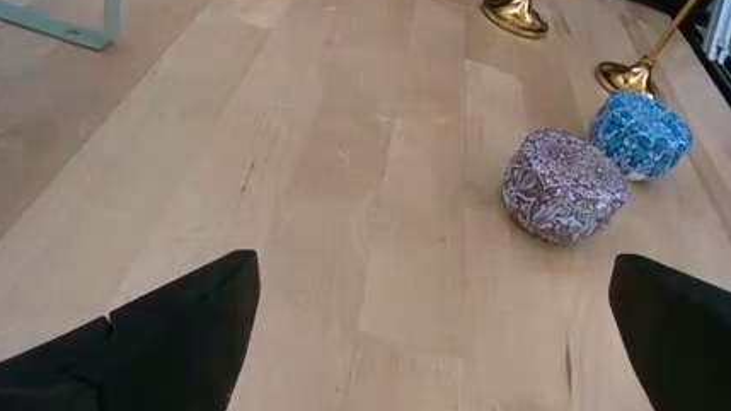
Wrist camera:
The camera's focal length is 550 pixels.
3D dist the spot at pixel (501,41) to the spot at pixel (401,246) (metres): 0.28
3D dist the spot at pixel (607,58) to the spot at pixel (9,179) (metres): 0.50
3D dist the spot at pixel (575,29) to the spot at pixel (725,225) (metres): 0.26
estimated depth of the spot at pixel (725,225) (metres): 0.38
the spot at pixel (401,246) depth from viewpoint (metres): 0.27
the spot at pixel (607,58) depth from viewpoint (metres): 0.53
